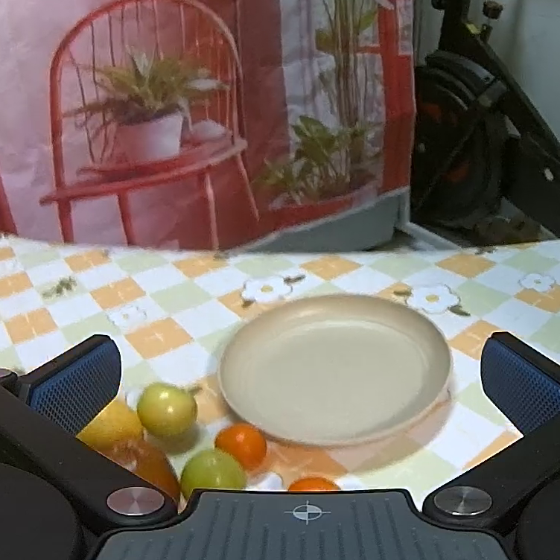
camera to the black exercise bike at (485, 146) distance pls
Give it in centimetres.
approx. 139 cm
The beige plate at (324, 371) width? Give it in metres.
approx. 0.19 m
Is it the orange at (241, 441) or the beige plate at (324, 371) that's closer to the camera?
the orange
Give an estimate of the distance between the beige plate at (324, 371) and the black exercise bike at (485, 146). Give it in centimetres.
approx. 107 cm
